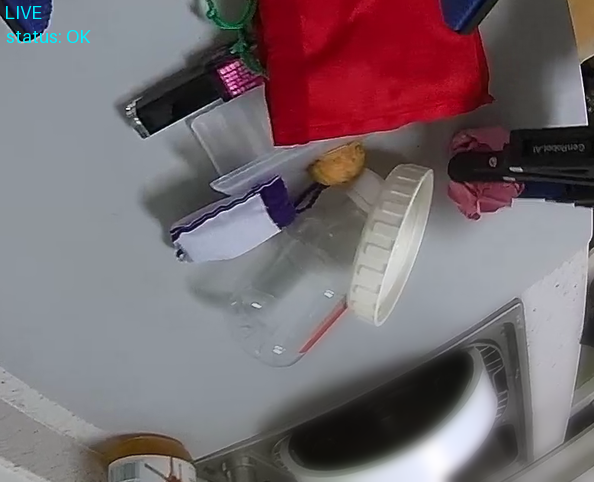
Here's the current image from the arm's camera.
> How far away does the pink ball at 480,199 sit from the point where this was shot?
28.4 centimetres.
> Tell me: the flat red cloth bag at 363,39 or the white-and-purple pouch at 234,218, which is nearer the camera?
The flat red cloth bag.
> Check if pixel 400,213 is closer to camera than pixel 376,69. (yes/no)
No.
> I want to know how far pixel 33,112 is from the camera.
21.1 centimetres.
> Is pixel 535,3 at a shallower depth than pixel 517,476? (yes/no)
Yes.
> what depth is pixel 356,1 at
19.0 centimetres.
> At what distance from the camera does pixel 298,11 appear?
18.2 centimetres.
